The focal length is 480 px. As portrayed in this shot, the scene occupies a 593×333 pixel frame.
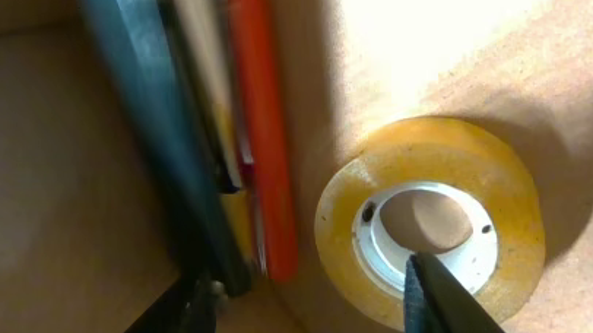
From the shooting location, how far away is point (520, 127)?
0.117 m

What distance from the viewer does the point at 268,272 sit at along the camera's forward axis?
0.151 meters

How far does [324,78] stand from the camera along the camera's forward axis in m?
0.128

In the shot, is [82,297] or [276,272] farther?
[276,272]

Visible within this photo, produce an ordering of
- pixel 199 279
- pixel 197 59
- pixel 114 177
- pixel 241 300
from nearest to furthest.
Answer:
pixel 199 279
pixel 197 59
pixel 114 177
pixel 241 300

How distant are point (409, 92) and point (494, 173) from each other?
0.096 ft

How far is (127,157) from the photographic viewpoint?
0.140 metres

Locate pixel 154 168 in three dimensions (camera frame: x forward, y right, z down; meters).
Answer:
(0.121, -0.036, 0.000)

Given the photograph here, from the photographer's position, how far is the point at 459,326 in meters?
0.073

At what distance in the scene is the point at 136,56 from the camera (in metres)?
0.106

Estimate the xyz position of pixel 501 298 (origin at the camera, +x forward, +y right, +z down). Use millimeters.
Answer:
(118, 50, 32)

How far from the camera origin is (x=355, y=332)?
0.531 ft

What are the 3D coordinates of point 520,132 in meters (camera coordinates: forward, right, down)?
(0.117, 0.056, -0.009)

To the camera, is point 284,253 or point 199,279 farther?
point 284,253

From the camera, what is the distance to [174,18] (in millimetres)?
105

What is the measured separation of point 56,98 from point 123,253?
4.6cm

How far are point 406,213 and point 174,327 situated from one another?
7.9 centimetres

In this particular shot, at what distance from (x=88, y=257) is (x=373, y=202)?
72mm

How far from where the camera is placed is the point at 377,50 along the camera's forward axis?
121mm

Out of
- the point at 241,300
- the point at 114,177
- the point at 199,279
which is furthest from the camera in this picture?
the point at 241,300

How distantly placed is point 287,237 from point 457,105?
0.062 metres

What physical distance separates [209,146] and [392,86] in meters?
0.050

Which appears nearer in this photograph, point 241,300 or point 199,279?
point 199,279
